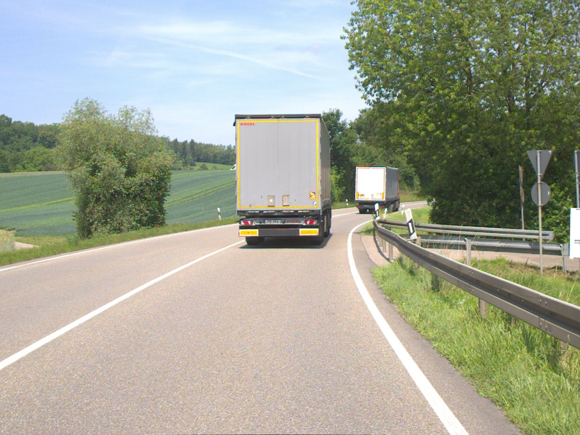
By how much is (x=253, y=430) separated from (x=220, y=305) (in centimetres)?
944

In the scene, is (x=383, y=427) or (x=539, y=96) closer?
(x=383, y=427)

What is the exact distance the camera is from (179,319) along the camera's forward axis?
15646mm

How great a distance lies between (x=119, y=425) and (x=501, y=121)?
42889mm

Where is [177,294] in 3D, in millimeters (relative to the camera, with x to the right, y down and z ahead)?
(-1787, 1208, 19608)

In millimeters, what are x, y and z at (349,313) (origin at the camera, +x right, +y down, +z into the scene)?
(797, 1271, 16539)

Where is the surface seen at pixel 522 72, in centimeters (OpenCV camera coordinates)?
(835, -518, 4479)

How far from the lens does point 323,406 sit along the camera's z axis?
30.1ft

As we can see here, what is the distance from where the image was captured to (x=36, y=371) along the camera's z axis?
10.9 metres

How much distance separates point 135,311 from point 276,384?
673 centimetres

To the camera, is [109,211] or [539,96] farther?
[109,211]

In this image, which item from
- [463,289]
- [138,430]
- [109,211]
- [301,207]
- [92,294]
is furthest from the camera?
[109,211]

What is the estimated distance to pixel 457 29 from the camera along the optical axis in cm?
4583

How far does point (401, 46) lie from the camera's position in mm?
48611

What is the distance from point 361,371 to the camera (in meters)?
11.2

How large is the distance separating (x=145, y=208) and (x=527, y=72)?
117 feet

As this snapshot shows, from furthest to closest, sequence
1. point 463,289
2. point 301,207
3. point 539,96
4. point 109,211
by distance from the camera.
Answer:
point 109,211 > point 539,96 > point 301,207 > point 463,289

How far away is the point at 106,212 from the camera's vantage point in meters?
75.6

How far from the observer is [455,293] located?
58.7 feet

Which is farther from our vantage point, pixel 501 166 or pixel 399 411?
pixel 501 166

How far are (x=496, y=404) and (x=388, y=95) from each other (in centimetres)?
4403

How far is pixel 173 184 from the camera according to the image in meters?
77.0

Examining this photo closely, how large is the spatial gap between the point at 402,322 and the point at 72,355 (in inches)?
194
